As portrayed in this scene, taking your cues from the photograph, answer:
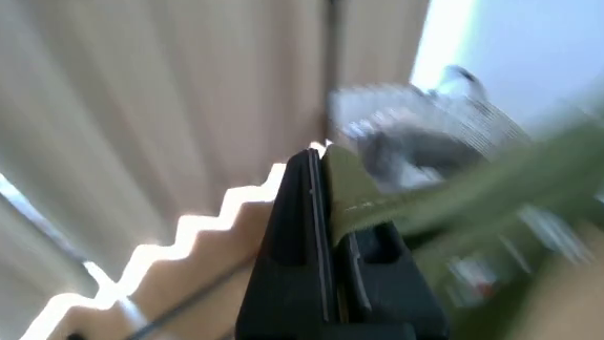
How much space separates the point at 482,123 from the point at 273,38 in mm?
591

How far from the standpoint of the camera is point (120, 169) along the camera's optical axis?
79.7cm

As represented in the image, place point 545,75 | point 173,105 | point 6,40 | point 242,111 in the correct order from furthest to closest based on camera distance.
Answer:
point 545,75, point 242,111, point 173,105, point 6,40

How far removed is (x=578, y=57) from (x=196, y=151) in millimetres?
1139

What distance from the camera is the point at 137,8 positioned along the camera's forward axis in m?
0.623

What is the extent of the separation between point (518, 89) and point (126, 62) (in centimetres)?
122.1

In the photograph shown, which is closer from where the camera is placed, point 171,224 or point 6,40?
point 6,40

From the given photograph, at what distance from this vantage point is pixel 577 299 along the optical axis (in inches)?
39.26

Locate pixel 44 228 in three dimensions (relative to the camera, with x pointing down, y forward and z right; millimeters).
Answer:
(137, 780, -604)

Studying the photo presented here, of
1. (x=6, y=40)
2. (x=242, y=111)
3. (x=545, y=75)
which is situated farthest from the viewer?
(x=545, y=75)

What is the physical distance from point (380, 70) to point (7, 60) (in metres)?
1.037

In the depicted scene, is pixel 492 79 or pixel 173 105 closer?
pixel 173 105

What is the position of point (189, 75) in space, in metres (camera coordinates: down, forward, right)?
(-0.219, 0.787, -0.261)

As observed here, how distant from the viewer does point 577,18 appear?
0.987 metres

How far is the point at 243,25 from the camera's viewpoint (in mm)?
783

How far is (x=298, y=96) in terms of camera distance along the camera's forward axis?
3.423ft

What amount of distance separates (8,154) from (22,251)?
0.295 m

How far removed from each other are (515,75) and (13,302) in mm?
1662

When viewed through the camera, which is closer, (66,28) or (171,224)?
(66,28)

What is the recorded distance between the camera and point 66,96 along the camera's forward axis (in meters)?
0.634

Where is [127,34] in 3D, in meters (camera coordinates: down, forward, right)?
(-0.260, 0.647, -0.334)

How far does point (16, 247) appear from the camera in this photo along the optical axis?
2.584 feet

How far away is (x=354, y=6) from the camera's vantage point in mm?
973
